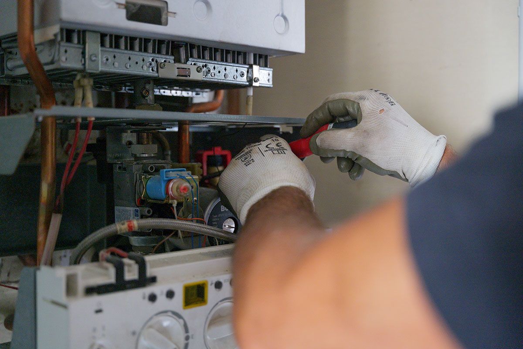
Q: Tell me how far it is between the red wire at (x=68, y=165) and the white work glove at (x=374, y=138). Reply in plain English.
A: Measured point to point, the red wire at (x=68, y=165) and the white work glove at (x=374, y=138) are 37.1 centimeters apart.
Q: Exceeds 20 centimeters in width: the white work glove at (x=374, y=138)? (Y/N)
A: N
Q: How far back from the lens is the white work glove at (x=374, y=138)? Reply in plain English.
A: The depth of the white work glove at (x=374, y=138) is 91.2 centimeters.
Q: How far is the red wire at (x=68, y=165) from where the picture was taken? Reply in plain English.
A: Along the camera's viewing axis, the red wire at (x=68, y=165) is 81.3 centimeters out.
